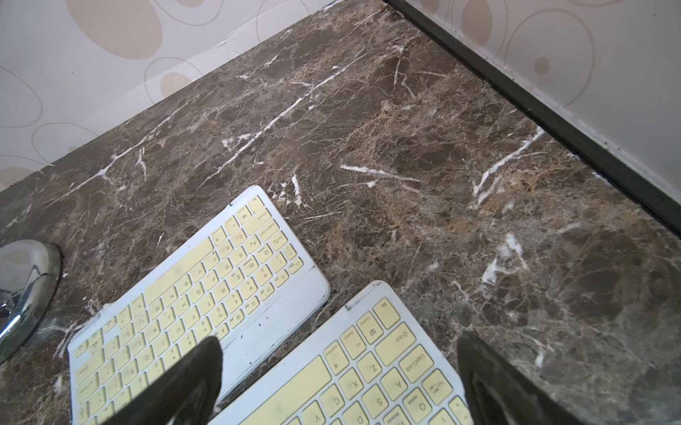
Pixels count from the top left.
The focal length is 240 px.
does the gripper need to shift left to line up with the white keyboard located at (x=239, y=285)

Yep

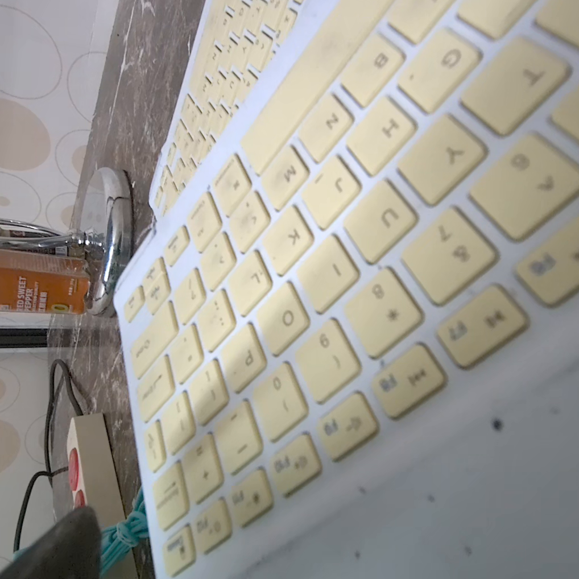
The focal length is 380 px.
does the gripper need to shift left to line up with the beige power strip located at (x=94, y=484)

Yep

